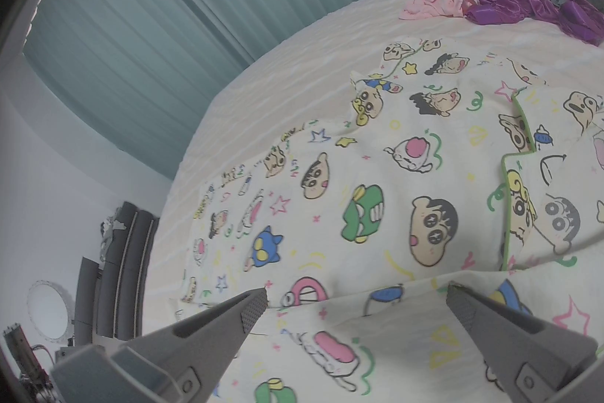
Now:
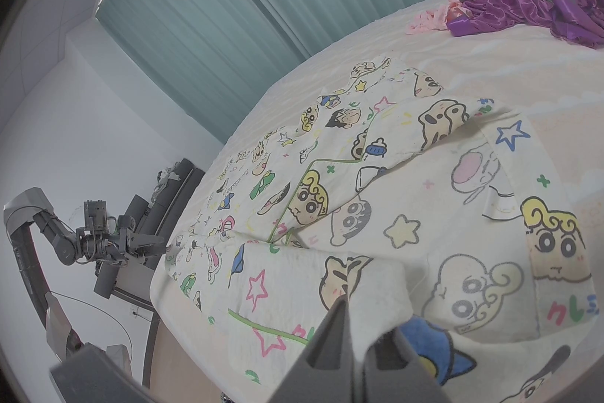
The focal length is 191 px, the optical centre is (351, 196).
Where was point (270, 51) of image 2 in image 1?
[207, 60]
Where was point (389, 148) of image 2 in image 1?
[553, 136]
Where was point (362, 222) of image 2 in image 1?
[574, 219]
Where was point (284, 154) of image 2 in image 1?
[363, 157]
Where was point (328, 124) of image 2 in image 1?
[423, 111]
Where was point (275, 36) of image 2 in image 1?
[211, 42]
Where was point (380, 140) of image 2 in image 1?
[541, 127]
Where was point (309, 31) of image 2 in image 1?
[250, 33]
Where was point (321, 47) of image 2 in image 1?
[265, 49]
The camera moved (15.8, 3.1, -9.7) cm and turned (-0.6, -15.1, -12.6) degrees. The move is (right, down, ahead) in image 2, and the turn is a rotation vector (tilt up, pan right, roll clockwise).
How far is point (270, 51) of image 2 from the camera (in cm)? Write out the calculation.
Same point in image 1: (207, 60)
Lens distortion: too large to triangulate
Depth by eye: about 130.1 cm
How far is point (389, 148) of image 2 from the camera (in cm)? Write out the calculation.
Same point in image 1: (553, 136)
Lens distortion: too large to triangulate
Depth by eye: about 15.4 cm
